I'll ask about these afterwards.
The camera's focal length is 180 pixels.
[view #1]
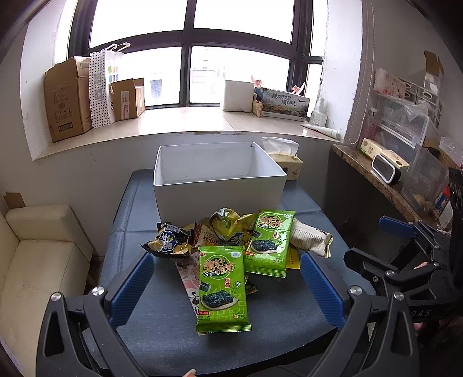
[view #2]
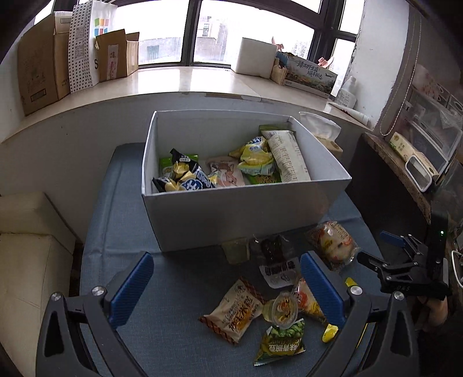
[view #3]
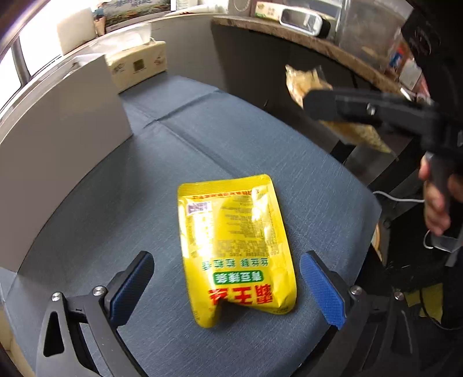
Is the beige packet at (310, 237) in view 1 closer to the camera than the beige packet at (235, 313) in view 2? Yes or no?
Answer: No.
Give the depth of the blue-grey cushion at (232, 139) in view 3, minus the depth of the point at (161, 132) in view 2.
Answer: -9.2 cm.
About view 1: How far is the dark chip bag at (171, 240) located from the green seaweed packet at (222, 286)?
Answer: Approximately 12.8 cm.
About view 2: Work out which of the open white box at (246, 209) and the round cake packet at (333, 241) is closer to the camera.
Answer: The open white box.
